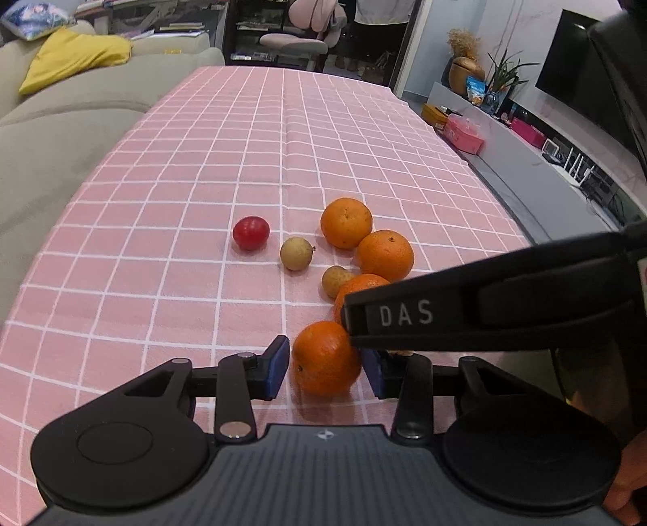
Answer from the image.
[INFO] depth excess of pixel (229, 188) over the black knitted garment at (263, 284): No black knitted garment in view
[INFO] pink checked tablecloth position in the image: (283, 134)
[INFO] pixel (277, 501) or pixel (250, 246) nearer camera: Pixel (277, 501)
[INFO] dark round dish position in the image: Dark round dish not found
[INFO] red cherry tomato position in the image: (251, 232)
